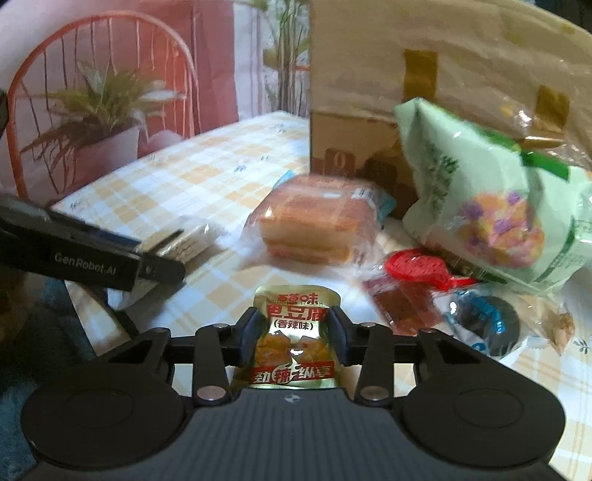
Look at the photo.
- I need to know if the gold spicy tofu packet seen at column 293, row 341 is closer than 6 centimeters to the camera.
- no
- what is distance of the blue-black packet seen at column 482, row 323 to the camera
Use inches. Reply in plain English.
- From the lens, the blue-black packet seen at column 482, row 323 is about 5.3 inches away.
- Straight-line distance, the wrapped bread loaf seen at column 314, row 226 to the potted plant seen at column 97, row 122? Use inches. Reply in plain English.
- Taking depth into account, the wrapped bread loaf seen at column 314, row 226 and the potted plant seen at column 97, row 122 are 18.0 inches apart.
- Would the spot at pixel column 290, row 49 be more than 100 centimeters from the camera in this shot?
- no
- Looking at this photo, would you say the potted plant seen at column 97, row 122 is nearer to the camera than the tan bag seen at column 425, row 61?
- no
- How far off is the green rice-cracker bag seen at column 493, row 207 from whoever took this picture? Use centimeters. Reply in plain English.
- The green rice-cracker bag seen at column 493, row 207 appears at a camera distance of 11.2 centimeters.
